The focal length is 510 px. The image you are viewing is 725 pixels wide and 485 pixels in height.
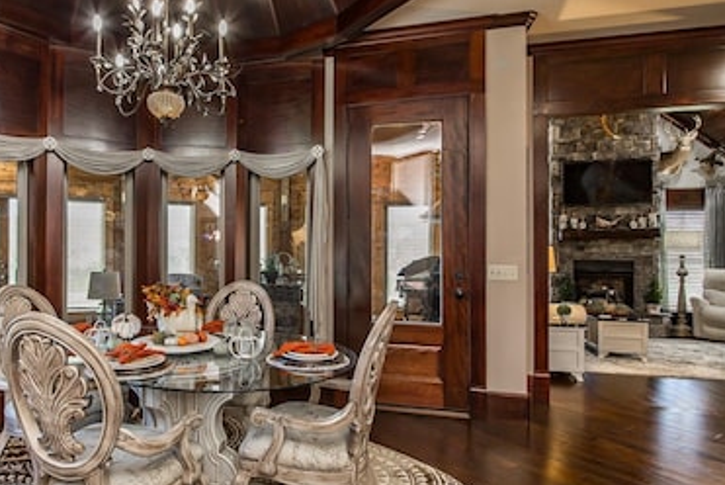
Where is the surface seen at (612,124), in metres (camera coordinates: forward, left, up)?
(8.67, -3.67, 1.79)

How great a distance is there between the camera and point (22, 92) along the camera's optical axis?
3583 mm

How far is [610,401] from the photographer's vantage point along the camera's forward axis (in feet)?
15.7

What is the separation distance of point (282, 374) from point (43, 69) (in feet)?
10.8

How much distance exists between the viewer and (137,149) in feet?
14.0

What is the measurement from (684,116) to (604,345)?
13.2 feet

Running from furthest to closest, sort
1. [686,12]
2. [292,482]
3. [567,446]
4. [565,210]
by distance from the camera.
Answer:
1. [565,210]
2. [686,12]
3. [567,446]
4. [292,482]

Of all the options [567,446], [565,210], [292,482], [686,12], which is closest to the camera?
[292,482]

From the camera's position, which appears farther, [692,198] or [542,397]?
[692,198]

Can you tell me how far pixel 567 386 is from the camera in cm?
530

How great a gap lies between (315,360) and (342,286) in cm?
202

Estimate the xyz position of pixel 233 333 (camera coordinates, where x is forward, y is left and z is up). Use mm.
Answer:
(2616, 695, -482)

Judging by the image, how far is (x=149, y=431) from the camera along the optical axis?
214 centimetres

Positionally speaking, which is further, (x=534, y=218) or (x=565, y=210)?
(x=565, y=210)

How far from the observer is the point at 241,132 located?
15.0 ft

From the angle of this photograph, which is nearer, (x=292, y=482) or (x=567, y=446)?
(x=292, y=482)

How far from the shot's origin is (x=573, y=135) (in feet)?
29.6

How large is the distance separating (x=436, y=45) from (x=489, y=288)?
198 centimetres

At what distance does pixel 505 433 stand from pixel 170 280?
3.01 metres

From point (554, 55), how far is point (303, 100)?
7.07ft

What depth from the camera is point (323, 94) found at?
4512mm

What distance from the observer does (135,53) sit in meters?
2.68

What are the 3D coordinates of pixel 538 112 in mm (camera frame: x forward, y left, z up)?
(4773, -1443, 1109)
